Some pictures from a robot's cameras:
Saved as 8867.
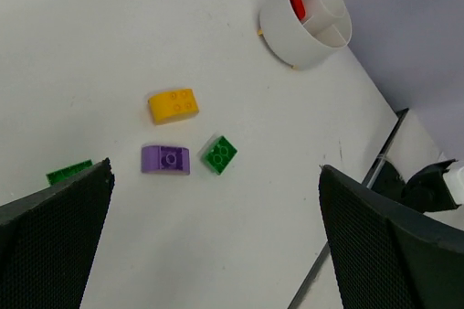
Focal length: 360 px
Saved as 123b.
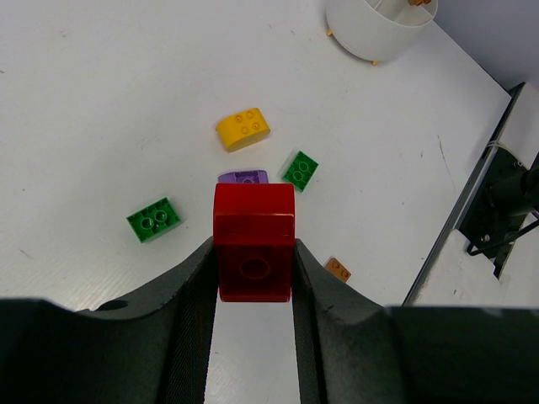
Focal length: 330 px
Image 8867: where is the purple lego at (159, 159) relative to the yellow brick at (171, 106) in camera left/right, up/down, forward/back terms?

12 millimeters left, 65 millimeters down, 16 millimeters back

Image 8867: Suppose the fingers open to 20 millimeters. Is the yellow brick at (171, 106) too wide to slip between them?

yes

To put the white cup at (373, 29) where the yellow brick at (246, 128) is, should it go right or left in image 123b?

left

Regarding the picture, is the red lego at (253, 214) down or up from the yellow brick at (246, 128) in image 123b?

down

